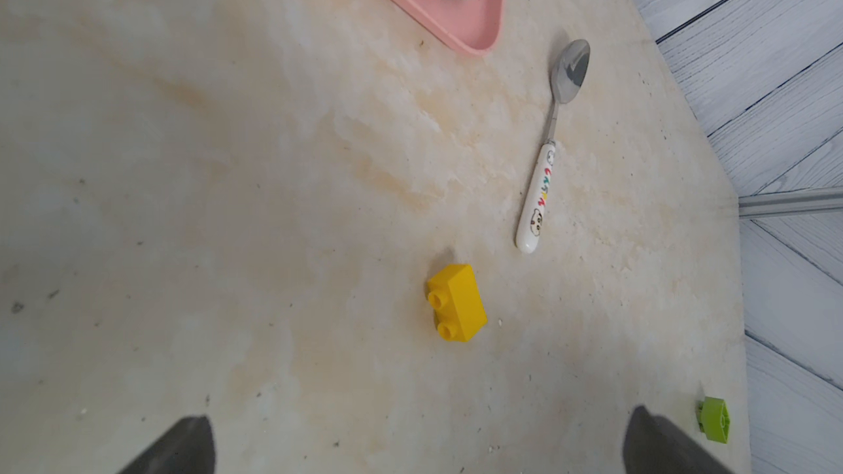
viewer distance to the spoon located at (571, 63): 13.8 inches
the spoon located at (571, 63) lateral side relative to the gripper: right
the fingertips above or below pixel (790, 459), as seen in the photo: above
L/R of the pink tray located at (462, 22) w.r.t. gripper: right
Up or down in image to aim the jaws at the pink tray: up
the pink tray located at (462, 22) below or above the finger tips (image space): above
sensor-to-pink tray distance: 10.7 inches
